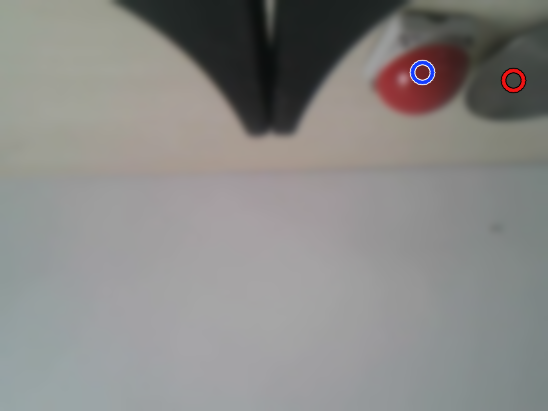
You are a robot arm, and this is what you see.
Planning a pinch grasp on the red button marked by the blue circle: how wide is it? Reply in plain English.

The red button marked by the blue circle measures 3.8in across.

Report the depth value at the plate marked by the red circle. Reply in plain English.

Measured from the camera, the plate marked by the red circle is 20.1in away.

